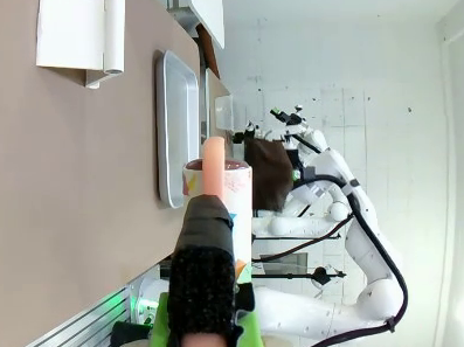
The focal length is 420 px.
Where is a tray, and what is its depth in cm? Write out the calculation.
Location: (184, 119)
Edges: (175, 55), (180, 205)
Size in the image = sqrt((180 - 175)**2 + (205 - 55)**2) = 150 px
Physical size ~ 37.1 cm
Distance from the camera = focal length * physical size / size in the image = 420 * 37.1 / 150 = 103.9 cm
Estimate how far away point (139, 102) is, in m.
0.821
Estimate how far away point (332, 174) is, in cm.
115.1
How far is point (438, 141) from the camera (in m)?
3.302
